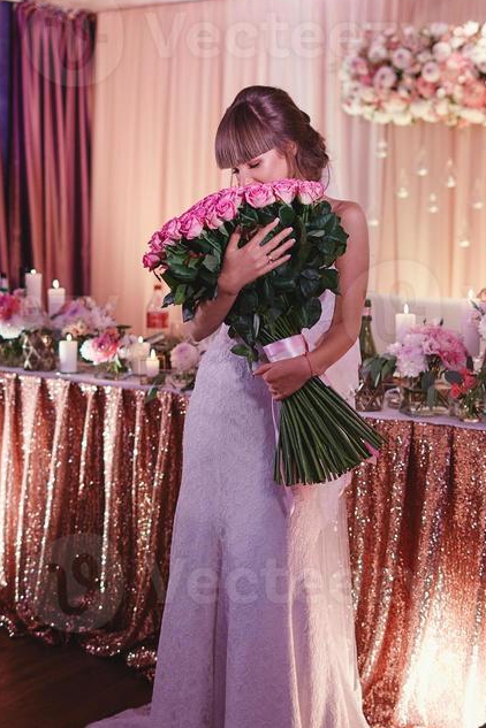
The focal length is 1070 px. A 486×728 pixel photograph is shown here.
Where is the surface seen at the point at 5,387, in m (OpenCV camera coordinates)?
(-0.91, 0.09, 4.15)

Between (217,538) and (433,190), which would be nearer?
(217,538)

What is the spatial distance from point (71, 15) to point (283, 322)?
545 centimetres

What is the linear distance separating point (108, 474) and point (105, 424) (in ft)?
0.57

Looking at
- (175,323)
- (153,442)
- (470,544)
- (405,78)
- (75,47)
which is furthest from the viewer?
(75,47)

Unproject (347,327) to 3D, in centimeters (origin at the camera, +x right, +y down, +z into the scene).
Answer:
(25, -9, 257)

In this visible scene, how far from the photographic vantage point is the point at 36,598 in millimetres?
4003

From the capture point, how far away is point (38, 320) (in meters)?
4.20

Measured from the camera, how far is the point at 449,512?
3.03 meters

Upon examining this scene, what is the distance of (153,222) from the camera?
7.53 meters

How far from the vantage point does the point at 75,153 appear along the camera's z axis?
24.5 feet

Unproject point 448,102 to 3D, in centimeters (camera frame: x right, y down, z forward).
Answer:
(107, -136, 552)

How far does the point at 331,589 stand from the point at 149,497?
1.17m

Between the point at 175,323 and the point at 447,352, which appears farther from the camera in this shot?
the point at 175,323

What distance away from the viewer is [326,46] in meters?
6.64

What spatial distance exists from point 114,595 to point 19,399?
2.74 ft

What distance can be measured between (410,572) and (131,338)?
4.66 feet

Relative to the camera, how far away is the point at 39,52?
7.05 meters

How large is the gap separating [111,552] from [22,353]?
2.95 feet

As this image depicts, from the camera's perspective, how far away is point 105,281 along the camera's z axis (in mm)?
7754

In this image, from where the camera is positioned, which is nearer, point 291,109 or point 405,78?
point 291,109

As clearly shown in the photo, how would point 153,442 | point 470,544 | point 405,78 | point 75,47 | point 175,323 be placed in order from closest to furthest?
point 470,544 → point 153,442 → point 175,323 → point 405,78 → point 75,47

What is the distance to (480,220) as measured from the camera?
20.1ft
